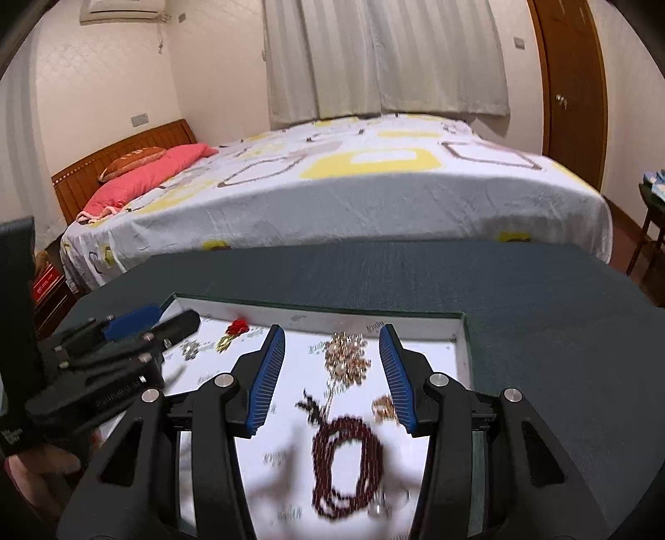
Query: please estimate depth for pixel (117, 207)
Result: around 801 millimeters
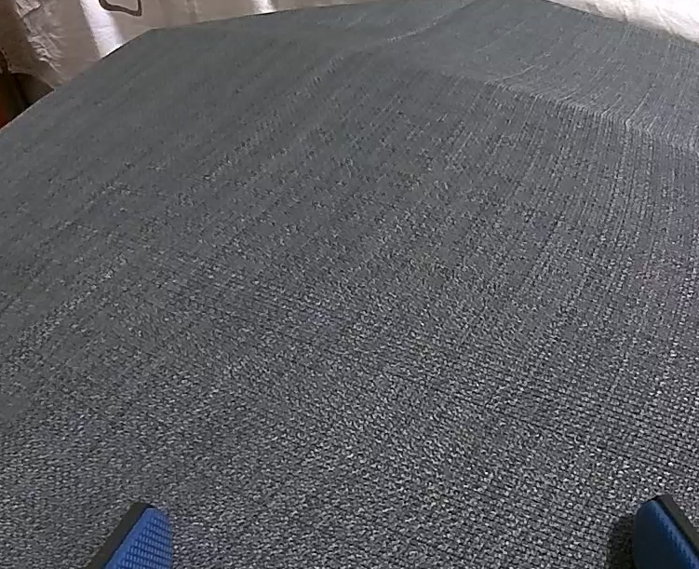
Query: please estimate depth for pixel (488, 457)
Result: around 118 millimeters
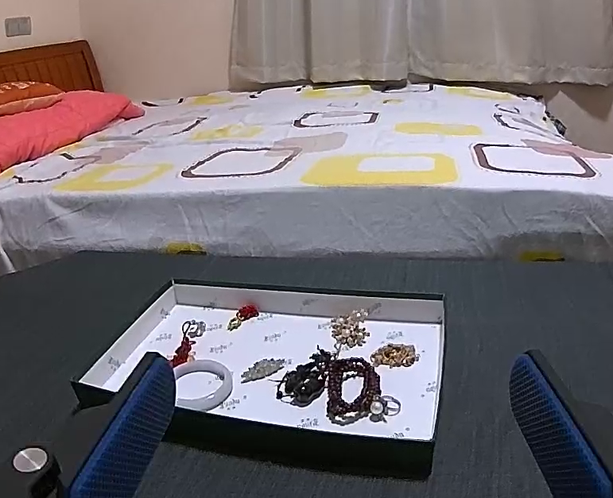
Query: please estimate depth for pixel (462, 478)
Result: around 320 millimeters
